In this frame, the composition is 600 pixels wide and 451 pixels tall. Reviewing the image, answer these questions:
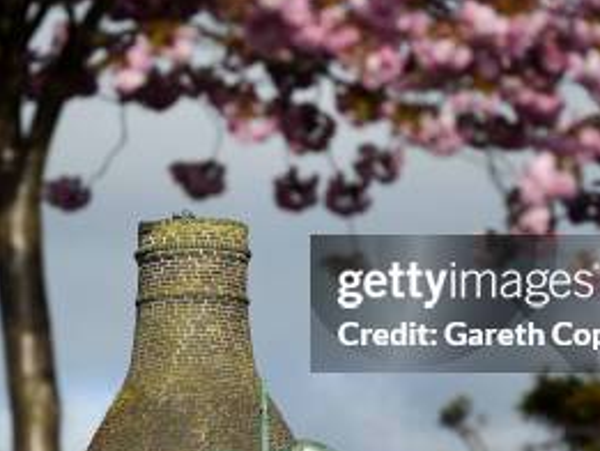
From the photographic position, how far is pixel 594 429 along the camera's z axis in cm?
2007

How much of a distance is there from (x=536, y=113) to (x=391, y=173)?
197 cm

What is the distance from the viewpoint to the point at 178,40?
1873 centimetres

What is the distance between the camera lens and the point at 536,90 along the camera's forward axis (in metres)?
19.3

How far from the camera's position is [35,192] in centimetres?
2021

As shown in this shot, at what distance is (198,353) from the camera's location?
76.0 metres

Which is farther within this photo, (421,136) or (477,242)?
(477,242)

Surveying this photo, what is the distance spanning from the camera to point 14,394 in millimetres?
19814

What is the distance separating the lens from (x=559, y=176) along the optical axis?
19.0 meters

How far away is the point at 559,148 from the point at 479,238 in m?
2.60

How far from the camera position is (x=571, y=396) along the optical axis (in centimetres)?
2024

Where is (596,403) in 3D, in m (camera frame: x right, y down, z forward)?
(2.25, 1.35, 19.90)

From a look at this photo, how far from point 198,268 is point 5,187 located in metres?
55.1

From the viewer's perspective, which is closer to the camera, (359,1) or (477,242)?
(359,1)

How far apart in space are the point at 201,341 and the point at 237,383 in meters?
2.01

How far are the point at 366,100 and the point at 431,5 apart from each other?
4.51 feet

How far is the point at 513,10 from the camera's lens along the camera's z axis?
18768 millimetres

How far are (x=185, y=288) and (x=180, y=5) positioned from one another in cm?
5491

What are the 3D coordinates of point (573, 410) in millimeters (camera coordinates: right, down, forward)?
(2104, 1423, 20197)

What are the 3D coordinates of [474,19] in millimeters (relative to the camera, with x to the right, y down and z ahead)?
(1241, -1462, 18507)
